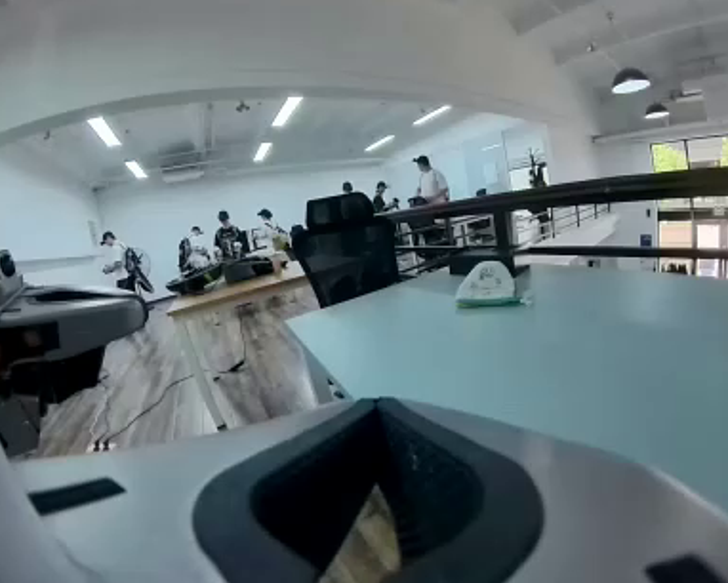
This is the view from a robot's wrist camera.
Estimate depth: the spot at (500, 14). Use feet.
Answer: 9.4 ft
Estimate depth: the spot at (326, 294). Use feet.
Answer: 4.6 ft
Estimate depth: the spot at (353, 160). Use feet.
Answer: 17.8 ft
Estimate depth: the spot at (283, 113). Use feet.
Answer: 12.7 ft
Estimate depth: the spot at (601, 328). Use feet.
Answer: 1.4 ft
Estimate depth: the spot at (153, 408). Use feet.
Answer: 6.3 ft
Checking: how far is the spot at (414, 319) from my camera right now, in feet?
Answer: 2.3 ft
